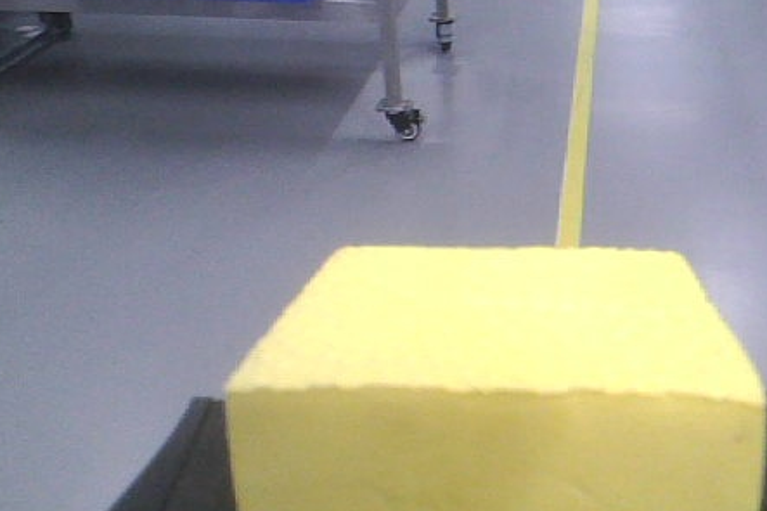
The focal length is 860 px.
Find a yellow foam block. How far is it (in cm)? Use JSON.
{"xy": [499, 440], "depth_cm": 7.9}
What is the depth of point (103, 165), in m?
2.234
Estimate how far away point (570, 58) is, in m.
2.798
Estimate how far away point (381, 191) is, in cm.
208.8
